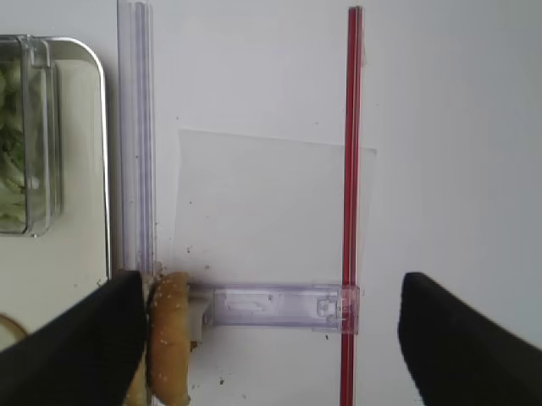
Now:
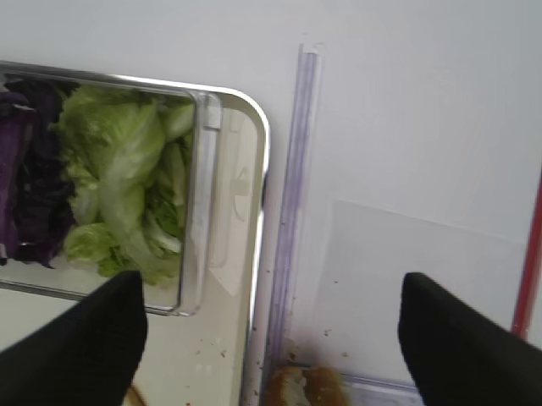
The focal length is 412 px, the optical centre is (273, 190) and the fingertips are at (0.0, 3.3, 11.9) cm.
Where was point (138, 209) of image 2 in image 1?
out of view
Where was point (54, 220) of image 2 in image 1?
out of view
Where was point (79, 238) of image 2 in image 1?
out of view
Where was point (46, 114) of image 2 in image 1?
out of view
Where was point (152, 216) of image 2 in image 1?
[8, 157]
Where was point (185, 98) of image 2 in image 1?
[11, 44]
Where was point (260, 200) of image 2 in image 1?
[105, 136]
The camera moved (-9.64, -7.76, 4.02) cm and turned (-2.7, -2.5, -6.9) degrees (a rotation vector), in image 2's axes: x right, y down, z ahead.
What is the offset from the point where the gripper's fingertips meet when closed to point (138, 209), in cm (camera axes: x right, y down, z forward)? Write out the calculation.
In image 1: out of view, so can't triangulate
Depth ≈ 25.2 cm
Right of the camera = (x − centre x) × depth / focal length = (138 − 273) × 25.2 / 412 = -8.3 cm
Down from the camera = (y − centre y) × depth / focal length = (209 − 190) × 25.2 / 412 = 1.2 cm
Offset = (right, down, depth) − fingertips = (-8.3, 1.2, 25.2) − (0.0, 3.3, 11.9) = (-8.3, -2.1, 13.3) cm
If I closed now, would that point be between the fingertips? no
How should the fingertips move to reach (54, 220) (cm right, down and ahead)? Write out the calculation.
In image 1: out of view, so can't triangulate
Depth ≈ 27.7 cm
Right of the camera ≈ -14.5 cm
Down from the camera ≈ 2.0 cm
Offset = (right, down, depth) − fingertips = (-14.5, 2.0, 27.7) − (0.0, 3.3, 11.9) = (-14.5, -1.3, 15.8) cm
If I closed now, would that point be between the fingertips? no
